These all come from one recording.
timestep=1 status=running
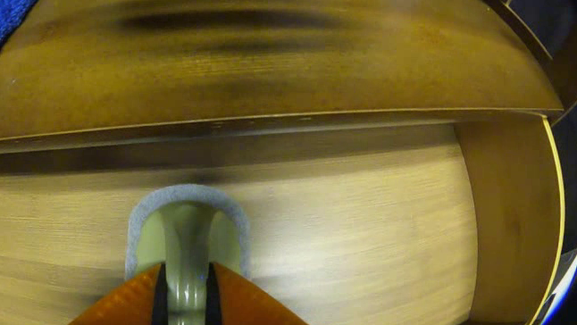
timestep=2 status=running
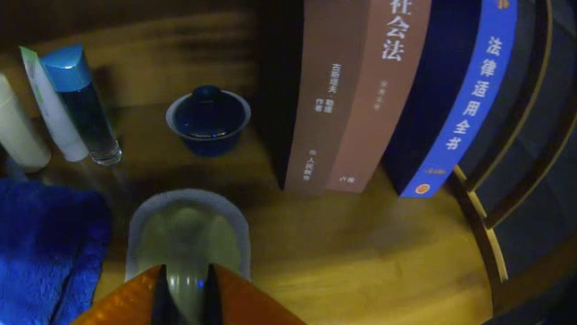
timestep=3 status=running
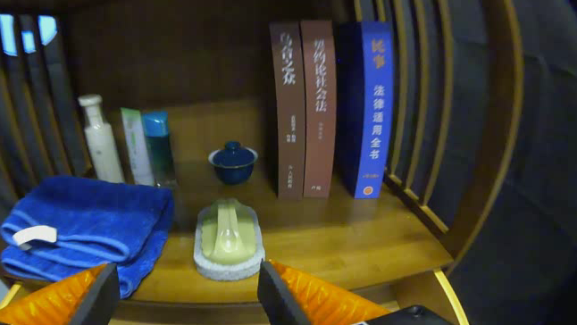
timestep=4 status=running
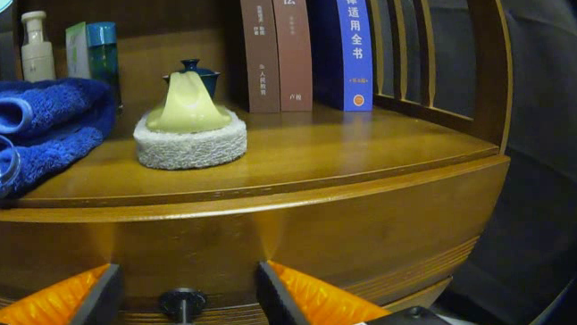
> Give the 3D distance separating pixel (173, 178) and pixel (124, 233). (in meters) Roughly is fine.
0.05
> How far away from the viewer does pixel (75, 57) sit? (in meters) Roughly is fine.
0.27
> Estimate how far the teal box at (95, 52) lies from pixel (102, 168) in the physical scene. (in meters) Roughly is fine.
0.22
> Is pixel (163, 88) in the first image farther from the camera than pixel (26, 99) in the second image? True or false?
false
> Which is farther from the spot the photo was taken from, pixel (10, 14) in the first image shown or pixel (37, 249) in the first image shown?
pixel (37, 249) in the first image shown
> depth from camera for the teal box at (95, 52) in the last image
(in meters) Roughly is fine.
0.27
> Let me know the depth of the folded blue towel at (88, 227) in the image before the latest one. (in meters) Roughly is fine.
0.23
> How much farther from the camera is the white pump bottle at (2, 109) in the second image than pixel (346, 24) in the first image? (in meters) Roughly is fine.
0.06
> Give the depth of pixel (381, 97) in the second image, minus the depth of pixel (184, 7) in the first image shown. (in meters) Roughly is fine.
0.09
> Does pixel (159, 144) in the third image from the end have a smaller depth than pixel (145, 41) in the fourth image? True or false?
true
